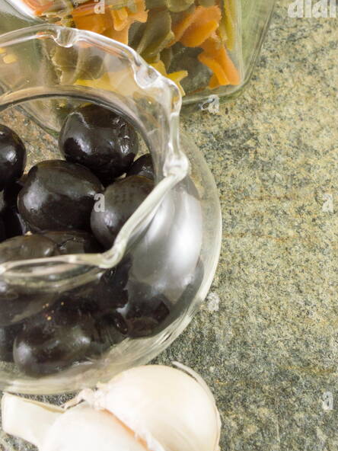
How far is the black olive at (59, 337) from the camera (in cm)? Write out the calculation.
Edges: (13, 362), (105, 328)
Real size ≈ 2.2 cm
Size in pixels = sqrt((105 - 13)^2 + (362 - 328)^2) = 98 px
Focal length ≈ 2050 px
Depth = focal length * real size / size in pixels = 2050 * 2.2 / 98 = 46.0 cm
